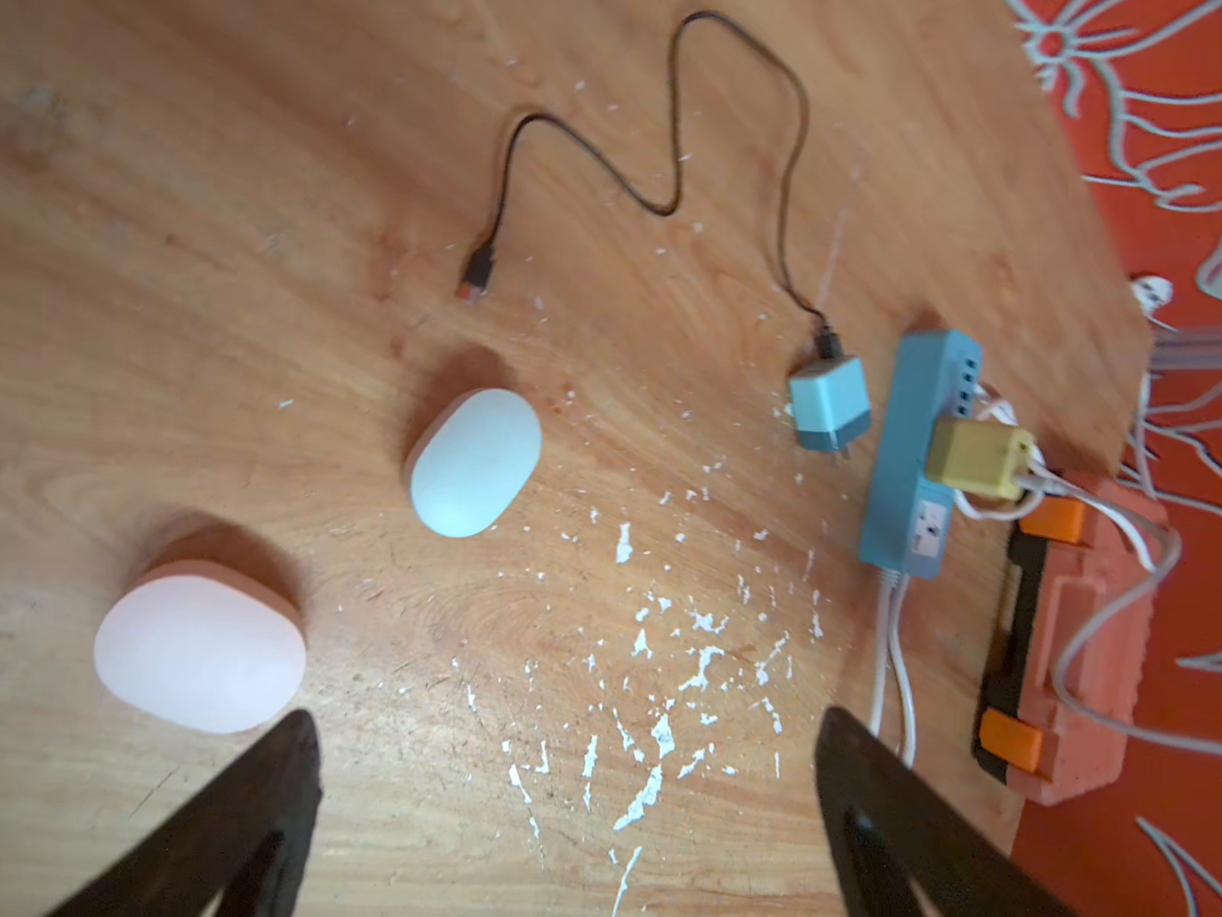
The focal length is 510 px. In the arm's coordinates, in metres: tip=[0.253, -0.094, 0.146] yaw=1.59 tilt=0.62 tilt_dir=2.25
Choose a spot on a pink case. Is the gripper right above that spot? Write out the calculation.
Pink case: pixel (199, 643)
Going straight down, the gripper lands at: (404, 542)
Error right in the image ≈ -0.069 m
Error up in the image ≈ -0.015 m
Image right, in the arm's axes = (cos(yaw), sin(yaw)) = (cos(1.59), sin(1.59)) = (-0.019, 1.000)
Image up, in the arm's axes = (-sin(yaw), cos(yaw)) = (-1.000, -0.019)
Move = error right × image right + error up × image up = -0.069 × (-0.019, 1.000) + (-0.015) × (-1.000, -0.019) = (0.016, -0.069) m
New position = tip + move = (0.253, -0.094) + (0.016, -0.069) = (0.269, -0.163) m
Length of the move = √(0.016² + (-0.069)²) = 0.071 m
Lined up (within 0.02 m)? 0.071 ≥ 0.02, so no
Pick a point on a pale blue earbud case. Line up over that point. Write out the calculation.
Pale blue earbud case: pixel (473, 461)
Going straight down, the gripper lands at: (404, 542)
Error right in the image ≈ 0.022 m
Error up in the image ≈ 0.034 m
Image right, in the arm's axes = (cos(yaw), sin(yaw)) = (cos(1.59), sin(1.59)) = (-0.019, 1.000)
Image up, in the arm's axes = (-sin(yaw), cos(yaw)) = (-1.000, -0.019)
Move = error right × image right + error up × image up = 0.022 × (-0.019, 1.000) + 0.034 × (-1.000, -0.019) = (-0.034, 0.021) m
New position = tip + move = (0.253, -0.094) + (-0.034, 0.021) = (0.219, -0.073) m
Length of the move = √((-0.034)² + 0.021²) = 0.040 m
Lined up to begin with (within 0.02 m)? 0.040 ≥ 0.02, so no
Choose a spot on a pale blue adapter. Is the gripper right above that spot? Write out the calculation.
Pale blue adapter: pixel (831, 406)
Going straight down, the gripper lands at: (404, 542)
Error right in the image ≈ 0.237 m
Error up in the image ≈ 0.048 m
Image right, in the arm's axes = (cos(yaw), sin(yaw)) = (cos(1.59), sin(1.59)) = (-0.019, 1.000)
Image up, in the arm's axes = (-sin(yaw), cos(yaw)) = (-1.000, -0.019)
Move = error right × image right + error up × image up = 0.237 × (-0.019, 1.000) + 0.048 × (-1.000, -0.019) = (-0.053, 0.236) m
New position = tip + move = (0.253, -0.094) + (-0.053, 0.236) = (0.200, 0.142) m
Length of the move = √((-0.053)² + 0.236²) = 0.242 m
Lined up (within 0.02 m)? 0.242 ≥ 0.02, so no
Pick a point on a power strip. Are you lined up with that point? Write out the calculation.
Power strip: pixel (914, 453)
Going straight down, the gripper lands at: (404, 542)
Error right in the image ≈ 0.331 m
Error up in the image ≈ 0.017 m
Image right, in the arm's axes = (cos(yaw), sin(yaw)) = (cos(1.59), sin(1.59)) = (-0.019, 1.000)
Image up, in the arm's axes = (-sin(yaw), cos(yaw)) = (-1.000, -0.019)
Move = error right × image right + error up × image up = 0.331 × (-0.019, 1.000) + 0.017 × (-1.000, -0.019) = (-0.023, 0.331) m
New position = tip + move = (0.253, -0.094) + (-0.023, 0.331) = (0.230, 0.237) m
Length of the move = √((-0.023)² + 0.331²) = 0.332 m
Lined up (within 0.02 m)? 0.332 ≥ 0.02, so no
